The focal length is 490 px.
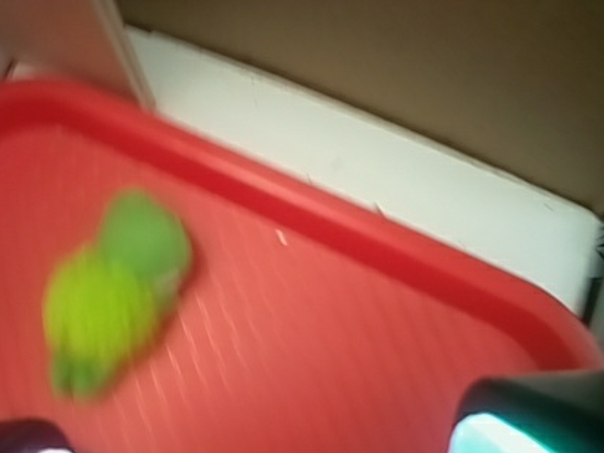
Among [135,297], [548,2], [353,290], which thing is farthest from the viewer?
[353,290]

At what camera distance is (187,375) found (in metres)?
0.19

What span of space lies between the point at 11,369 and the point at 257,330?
0.10 metres

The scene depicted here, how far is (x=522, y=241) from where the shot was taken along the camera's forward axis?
217mm

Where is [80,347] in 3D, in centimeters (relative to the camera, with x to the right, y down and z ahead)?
(-8.0, 4.4, 16.8)

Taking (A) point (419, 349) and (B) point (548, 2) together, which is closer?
(B) point (548, 2)

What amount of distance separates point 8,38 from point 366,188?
0.584 feet

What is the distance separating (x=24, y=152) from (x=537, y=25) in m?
0.21

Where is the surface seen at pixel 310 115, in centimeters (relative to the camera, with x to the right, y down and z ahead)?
(0.4, -5.1, 22.8)

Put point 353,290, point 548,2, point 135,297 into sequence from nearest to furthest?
1. point 548,2
2. point 135,297
3. point 353,290

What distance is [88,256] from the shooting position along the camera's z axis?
0.17 metres

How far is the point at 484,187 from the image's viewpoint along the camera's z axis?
0.730ft

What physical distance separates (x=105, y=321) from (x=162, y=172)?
7.3 centimetres

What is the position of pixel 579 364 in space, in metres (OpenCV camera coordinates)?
(0.106, 0.052, 0.182)

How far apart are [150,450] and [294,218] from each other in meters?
0.11

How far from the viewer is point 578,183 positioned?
0.21 meters

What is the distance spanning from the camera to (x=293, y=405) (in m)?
0.19

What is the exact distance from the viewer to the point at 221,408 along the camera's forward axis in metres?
0.19

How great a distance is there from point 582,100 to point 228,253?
0.475 feet

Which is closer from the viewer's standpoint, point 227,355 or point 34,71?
point 227,355

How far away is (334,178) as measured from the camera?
0.22 m

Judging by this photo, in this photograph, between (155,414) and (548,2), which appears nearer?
(548,2)

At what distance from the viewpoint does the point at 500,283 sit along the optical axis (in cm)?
18.9
